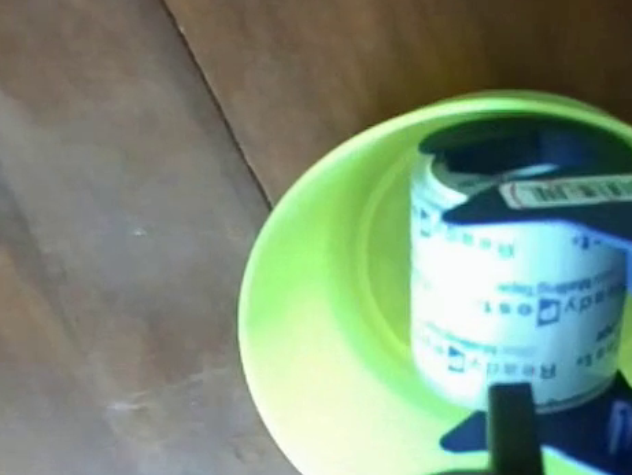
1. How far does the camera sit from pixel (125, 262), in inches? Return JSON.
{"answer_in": 11.4}
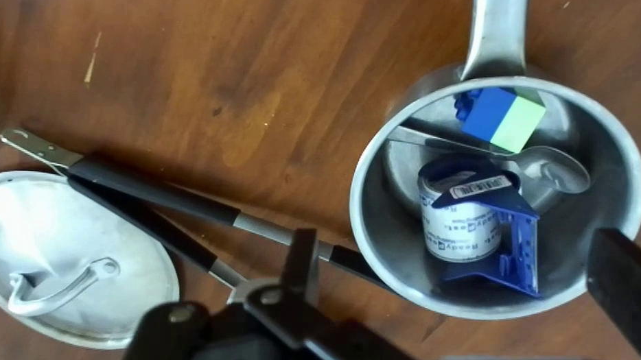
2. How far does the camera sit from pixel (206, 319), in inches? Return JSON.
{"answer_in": 4.3}
